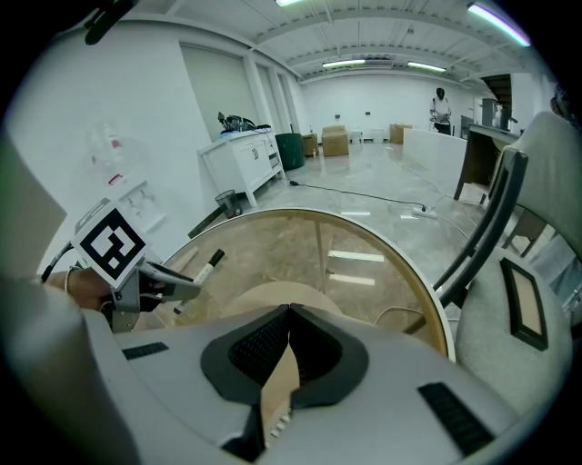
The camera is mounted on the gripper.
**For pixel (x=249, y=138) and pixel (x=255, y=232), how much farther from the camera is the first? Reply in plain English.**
My estimate is 3.0 feet.

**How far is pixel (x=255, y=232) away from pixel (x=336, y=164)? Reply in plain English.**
Roughly 7.7 feet in a straight line.

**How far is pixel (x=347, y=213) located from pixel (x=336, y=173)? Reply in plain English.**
About 3.7 feet.

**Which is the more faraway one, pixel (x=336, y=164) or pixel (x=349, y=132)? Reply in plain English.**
It would be pixel (x=349, y=132).

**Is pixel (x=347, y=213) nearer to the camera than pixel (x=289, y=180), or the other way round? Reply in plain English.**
It's pixel (x=347, y=213).

